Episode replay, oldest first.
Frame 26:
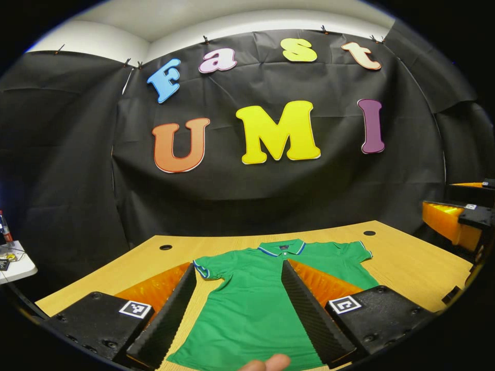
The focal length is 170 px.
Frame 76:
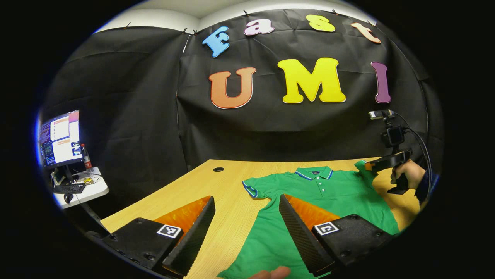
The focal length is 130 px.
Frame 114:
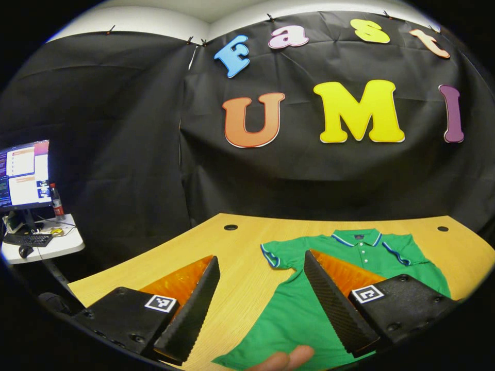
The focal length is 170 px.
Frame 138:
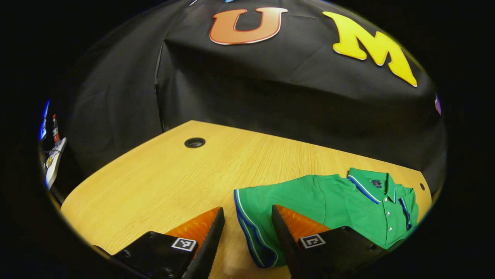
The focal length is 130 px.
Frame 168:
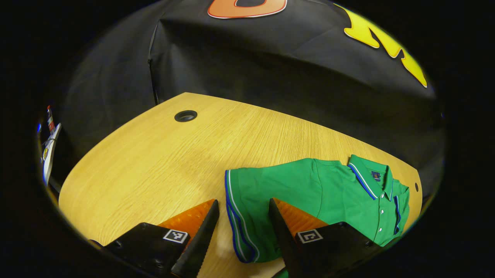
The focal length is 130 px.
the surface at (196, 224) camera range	73 mm
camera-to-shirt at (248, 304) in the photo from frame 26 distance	256 mm
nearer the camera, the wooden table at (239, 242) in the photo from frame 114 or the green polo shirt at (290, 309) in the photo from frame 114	the green polo shirt
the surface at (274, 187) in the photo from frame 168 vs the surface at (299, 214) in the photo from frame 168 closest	the surface at (299, 214) in the photo from frame 168
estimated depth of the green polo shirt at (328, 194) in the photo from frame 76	288 mm
